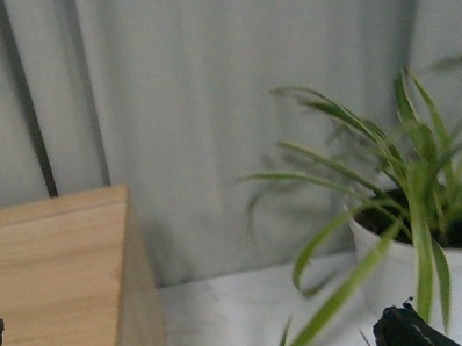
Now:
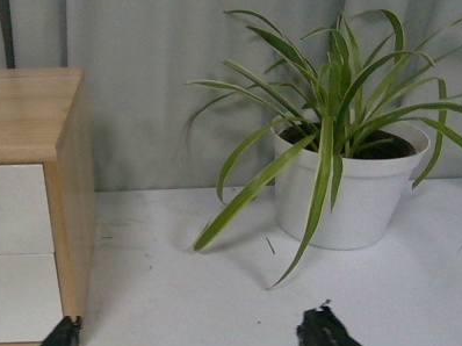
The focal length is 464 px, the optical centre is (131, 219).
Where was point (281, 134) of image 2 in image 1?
[359, 216]
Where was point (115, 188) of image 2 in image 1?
[179, 281]
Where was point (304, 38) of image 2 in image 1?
[366, 102]
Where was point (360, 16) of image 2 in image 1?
[430, 67]
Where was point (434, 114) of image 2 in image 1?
out of view
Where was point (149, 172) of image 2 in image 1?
[213, 261]
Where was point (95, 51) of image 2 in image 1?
[136, 157]
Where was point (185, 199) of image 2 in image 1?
[257, 285]
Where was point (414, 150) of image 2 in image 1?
out of view
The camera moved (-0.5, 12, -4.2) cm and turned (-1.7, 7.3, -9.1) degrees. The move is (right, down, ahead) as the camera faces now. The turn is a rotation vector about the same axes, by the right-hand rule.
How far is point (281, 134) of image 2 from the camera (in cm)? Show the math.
In image 1: (359, 216)
Lens distortion: small
Corrected for the turn = (359, 216) rotated by (1.7, -7.3, 9.1) degrees = (289, 232)
Disparity in y = 232 − 134 = 98 px
Pixels from centre = 232 − 219 = 13 px
Depth = (focal length × move down − pixels from centre × move ahead) / disparity = (464 × 12 − 13 × (-4.2)) / 98 = (5568 − (-54.6)) / 98 = 5622.6 / 98 = 57.4 cm
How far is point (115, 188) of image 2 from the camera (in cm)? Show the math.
In image 1: (179, 281)
Lens distortion: small
Corrected for the turn = (179, 281) rotated by (1.7, -7.3, 9.1) degrees = (111, 269)
Disparity in y = 269 − 188 = 81 px
Pixels from centre = 269 − 219 = 50 px
Depth = (focal length × move down − pixels from centre × move ahead) / disparity = (464 × 12 − 50 × (-4.2)) / 81 = (5568 − (-210)) / 81 = 5778 / 81 = 71.3 cm
